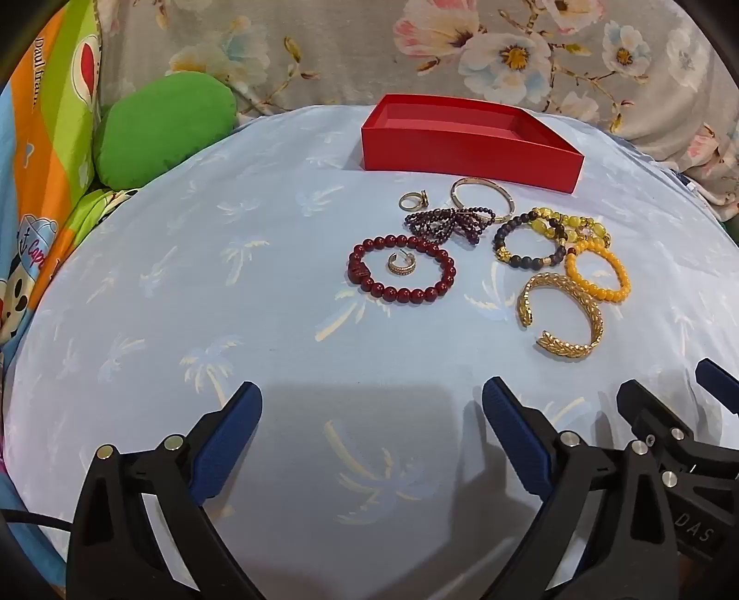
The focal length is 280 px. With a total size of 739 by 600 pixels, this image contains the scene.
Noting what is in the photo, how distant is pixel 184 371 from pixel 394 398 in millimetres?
115

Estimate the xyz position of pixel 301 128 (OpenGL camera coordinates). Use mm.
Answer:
(-113, 283, -399)

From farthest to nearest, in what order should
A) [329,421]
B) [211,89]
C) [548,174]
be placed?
[211,89]
[548,174]
[329,421]

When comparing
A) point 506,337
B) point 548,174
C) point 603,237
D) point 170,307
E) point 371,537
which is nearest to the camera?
point 371,537

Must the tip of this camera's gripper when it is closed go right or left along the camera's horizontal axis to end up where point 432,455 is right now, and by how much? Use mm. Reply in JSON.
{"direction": "right", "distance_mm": 26}

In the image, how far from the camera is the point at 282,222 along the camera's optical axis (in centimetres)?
21.5

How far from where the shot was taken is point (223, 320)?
153 millimetres

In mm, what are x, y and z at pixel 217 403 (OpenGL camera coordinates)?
(-76, -51, -120)

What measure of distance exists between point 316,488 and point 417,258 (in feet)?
0.47

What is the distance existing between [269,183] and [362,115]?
26.7 cm

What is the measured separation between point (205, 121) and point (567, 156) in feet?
1.96

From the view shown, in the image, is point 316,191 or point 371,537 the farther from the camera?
point 316,191

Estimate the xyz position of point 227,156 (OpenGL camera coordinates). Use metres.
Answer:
(-0.213, 0.214, -0.349)

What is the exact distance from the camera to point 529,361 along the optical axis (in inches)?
4.97

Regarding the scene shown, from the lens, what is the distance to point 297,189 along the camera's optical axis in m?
0.25

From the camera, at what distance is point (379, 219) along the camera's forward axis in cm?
20.9

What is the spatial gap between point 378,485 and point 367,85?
2.191 ft

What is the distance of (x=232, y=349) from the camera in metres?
0.14

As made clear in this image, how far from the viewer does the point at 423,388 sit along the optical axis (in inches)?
4.83

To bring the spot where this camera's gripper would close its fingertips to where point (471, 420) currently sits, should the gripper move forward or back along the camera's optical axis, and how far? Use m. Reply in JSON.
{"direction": "back", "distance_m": 0.020}

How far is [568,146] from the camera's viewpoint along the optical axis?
0.762 ft

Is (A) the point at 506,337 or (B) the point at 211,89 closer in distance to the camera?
(A) the point at 506,337

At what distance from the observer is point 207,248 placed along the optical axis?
0.664 ft

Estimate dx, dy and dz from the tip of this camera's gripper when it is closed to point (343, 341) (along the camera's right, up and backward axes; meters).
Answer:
(-0.013, 0.014, -0.012)

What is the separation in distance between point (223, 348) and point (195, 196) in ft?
0.77

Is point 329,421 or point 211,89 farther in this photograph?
point 211,89

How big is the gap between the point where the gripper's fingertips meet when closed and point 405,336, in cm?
2.7
